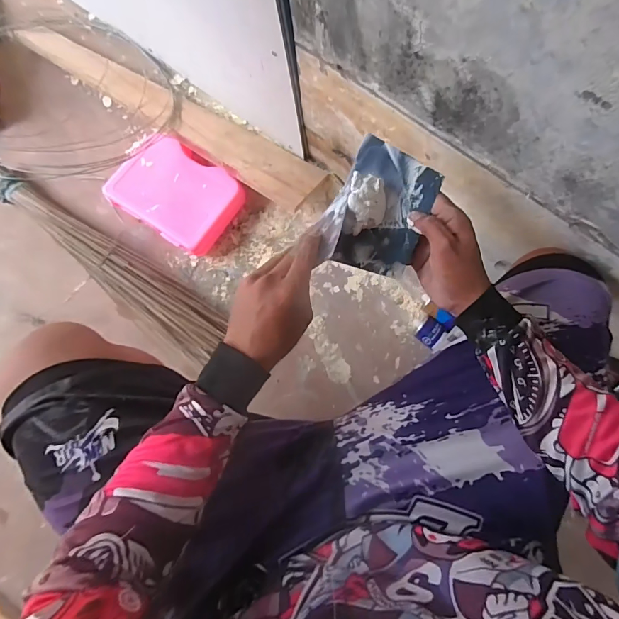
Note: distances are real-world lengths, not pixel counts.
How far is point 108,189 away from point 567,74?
74.4cm

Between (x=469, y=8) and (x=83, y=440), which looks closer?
(x=469, y=8)

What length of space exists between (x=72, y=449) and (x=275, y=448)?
196 mm

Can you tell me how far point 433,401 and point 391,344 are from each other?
30.2cm

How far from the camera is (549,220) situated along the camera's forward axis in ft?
1.46

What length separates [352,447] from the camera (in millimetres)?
446

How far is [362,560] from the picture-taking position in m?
0.38

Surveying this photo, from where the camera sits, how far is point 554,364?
1.217 feet

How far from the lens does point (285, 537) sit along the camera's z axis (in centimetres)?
42.7

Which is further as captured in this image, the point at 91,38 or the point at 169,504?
the point at 91,38

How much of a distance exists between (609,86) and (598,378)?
0.31 meters

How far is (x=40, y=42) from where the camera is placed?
828 millimetres

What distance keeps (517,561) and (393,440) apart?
0.15 meters

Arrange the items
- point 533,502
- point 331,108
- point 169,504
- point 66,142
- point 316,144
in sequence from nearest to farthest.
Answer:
point 169,504, point 533,502, point 331,108, point 316,144, point 66,142

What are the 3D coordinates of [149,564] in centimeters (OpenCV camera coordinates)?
(-12.3, 19.8, 36.3)

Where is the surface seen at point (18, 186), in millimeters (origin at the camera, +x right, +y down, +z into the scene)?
(-540, -236, 802)

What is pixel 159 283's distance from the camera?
2.459 feet

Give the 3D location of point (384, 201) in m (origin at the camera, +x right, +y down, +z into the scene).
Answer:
(0.083, -0.119, 0.420)

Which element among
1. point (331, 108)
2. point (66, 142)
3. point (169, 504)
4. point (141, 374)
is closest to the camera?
point (169, 504)

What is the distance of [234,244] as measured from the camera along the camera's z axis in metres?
0.78

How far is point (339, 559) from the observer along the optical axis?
38.5cm

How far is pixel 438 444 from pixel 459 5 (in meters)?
0.41
